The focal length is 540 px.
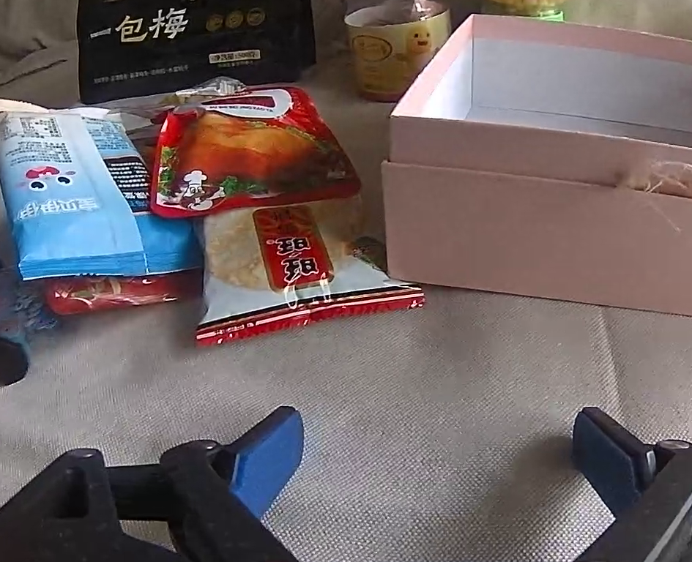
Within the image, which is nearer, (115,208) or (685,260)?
(685,260)

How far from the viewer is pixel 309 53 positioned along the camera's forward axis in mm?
455

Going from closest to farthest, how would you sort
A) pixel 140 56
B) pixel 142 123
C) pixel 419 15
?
pixel 142 123
pixel 419 15
pixel 140 56

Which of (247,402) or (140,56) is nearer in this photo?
(247,402)

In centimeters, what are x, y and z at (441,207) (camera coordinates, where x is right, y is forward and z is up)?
(3.4, 19.2, 2.6)

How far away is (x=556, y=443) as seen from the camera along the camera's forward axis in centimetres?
15.1

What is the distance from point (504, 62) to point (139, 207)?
24.2cm

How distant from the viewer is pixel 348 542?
136 millimetres

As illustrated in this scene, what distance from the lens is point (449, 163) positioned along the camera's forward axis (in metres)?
0.182

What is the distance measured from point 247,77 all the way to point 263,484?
409 millimetres

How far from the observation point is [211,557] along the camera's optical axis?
0.211 ft

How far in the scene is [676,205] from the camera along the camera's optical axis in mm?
160

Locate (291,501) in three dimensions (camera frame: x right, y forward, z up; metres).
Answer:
(-0.017, 0.149, -0.063)

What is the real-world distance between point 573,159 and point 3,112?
28.2 cm

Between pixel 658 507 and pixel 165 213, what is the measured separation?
0.217 meters

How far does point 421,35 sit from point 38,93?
2.574ft

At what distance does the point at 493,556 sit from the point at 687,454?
0.066 meters

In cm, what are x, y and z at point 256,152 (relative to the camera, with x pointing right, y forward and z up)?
(-4.6, 26.7, 6.4)

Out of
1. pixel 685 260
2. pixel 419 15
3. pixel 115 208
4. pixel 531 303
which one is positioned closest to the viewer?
pixel 685 260

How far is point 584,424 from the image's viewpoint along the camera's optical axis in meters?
0.118

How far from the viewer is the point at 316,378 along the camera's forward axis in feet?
0.613

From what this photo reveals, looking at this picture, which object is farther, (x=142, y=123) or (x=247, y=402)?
(x=142, y=123)

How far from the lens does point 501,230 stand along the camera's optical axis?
0.191 metres
